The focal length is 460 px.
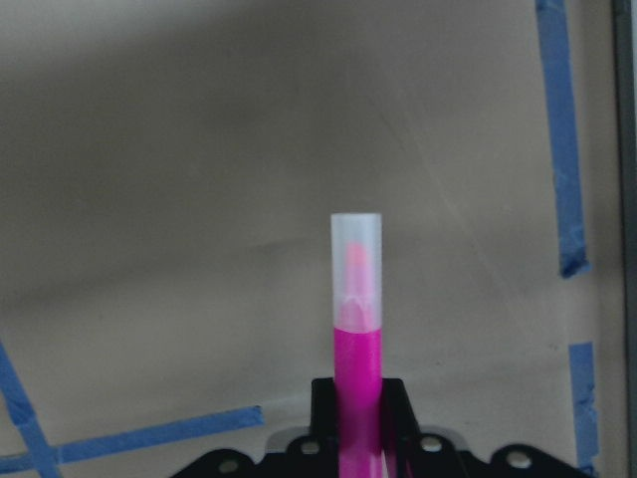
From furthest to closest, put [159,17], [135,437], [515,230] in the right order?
[135,437] > [515,230] > [159,17]

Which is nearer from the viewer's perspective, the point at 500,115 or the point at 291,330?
the point at 500,115

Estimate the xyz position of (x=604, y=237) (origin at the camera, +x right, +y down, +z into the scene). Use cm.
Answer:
(11.1, 0.0, 18.0)

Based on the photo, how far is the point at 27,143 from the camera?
0.171m

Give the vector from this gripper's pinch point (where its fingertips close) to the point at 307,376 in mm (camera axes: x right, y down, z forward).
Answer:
(-19, 1, 37)

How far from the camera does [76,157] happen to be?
17.2 cm

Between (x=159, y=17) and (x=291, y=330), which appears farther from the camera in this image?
(x=291, y=330)

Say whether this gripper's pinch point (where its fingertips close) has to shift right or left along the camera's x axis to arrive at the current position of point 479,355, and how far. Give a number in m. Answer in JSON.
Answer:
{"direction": "right", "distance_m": 0.054}

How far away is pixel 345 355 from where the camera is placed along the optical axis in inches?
5.58

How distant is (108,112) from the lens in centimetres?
16.8

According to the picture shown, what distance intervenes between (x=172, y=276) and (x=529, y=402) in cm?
16.1

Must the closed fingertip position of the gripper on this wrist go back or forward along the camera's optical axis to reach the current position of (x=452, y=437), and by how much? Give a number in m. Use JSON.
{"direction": "forward", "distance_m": 0.034}

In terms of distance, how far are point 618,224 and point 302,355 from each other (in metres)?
0.136

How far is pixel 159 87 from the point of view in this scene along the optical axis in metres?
0.166

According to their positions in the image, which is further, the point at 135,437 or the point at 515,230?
the point at 135,437

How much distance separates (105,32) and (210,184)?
63 millimetres

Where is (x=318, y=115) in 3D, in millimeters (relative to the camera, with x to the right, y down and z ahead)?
(-2, -45, 168)

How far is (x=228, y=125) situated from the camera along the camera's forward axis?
0.169 meters

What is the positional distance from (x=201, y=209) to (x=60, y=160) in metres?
0.055

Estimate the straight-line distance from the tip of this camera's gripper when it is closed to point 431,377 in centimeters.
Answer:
5.1

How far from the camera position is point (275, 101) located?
0.548 ft

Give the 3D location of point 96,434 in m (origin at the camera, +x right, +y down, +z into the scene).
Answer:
(-0.101, 0.088, 0.205)

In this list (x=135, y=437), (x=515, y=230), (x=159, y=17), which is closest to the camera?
(x=159, y=17)

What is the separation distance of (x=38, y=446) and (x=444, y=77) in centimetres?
23.3

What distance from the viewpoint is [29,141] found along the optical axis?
0.559ft

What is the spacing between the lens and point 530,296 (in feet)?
0.615

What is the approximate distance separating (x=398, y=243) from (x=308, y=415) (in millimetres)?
87
